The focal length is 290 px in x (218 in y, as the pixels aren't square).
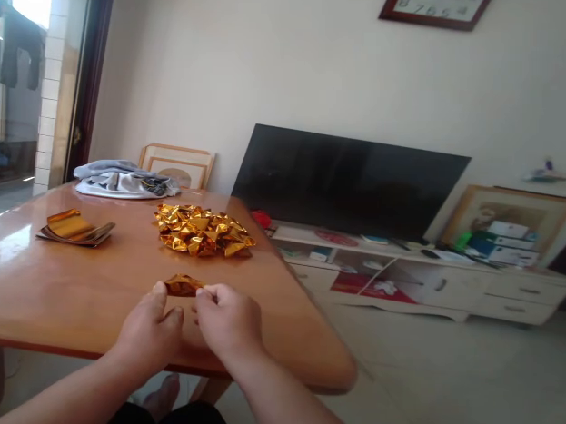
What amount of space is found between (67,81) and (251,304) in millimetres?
1700

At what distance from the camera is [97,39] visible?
115.3cm

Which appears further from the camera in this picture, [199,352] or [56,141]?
[56,141]

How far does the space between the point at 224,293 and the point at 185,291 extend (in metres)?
0.07

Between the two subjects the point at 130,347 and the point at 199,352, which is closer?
the point at 130,347

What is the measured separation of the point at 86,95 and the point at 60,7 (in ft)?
1.66

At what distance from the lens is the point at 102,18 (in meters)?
1.12

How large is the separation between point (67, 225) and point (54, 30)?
152.2 cm

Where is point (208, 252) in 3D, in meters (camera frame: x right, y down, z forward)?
(-0.180, 0.135, 0.712)

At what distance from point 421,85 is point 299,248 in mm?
1394

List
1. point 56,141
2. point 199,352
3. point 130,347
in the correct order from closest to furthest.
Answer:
point 130,347 < point 199,352 < point 56,141

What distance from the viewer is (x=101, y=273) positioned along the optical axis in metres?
0.50

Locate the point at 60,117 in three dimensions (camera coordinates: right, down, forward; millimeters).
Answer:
(-1166, -683, 1234)

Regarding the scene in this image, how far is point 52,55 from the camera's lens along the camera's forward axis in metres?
1.14

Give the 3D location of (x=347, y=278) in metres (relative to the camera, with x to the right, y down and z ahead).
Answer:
(0.372, 0.568, 2.236)

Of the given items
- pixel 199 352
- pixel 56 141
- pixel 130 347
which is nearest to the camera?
pixel 130 347

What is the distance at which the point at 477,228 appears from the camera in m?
2.70

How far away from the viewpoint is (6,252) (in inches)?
18.07

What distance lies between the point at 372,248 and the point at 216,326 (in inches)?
67.94

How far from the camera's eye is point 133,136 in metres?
1.63

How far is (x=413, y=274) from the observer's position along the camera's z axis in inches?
92.06

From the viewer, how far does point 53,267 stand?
1.570 feet
